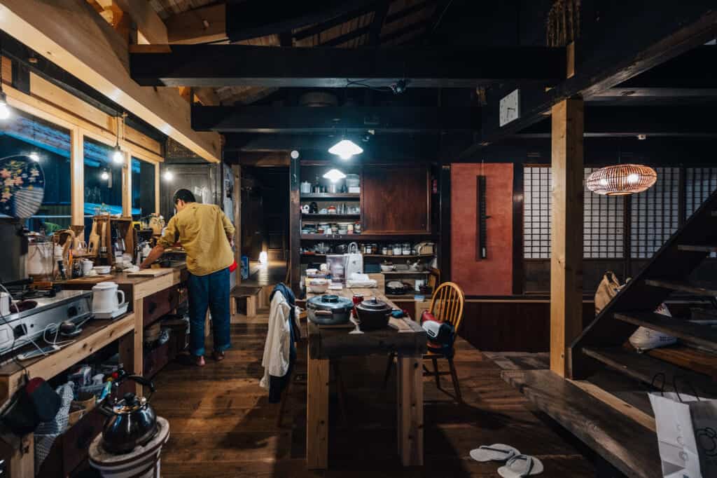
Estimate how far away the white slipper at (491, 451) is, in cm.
238.5
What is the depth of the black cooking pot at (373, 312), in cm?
225.2
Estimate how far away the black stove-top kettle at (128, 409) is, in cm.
168.0
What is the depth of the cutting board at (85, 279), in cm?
277.9
